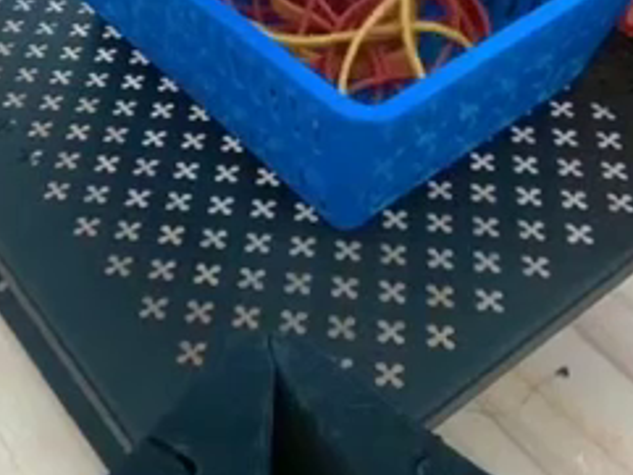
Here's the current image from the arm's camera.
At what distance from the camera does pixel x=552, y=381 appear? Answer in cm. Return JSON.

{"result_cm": 35.1}

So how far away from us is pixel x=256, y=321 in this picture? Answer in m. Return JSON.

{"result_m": 0.203}

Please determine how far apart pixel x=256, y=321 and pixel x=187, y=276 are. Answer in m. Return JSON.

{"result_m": 0.021}

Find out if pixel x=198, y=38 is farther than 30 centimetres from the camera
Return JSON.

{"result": false}

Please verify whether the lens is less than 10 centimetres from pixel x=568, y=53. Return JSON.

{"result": false}

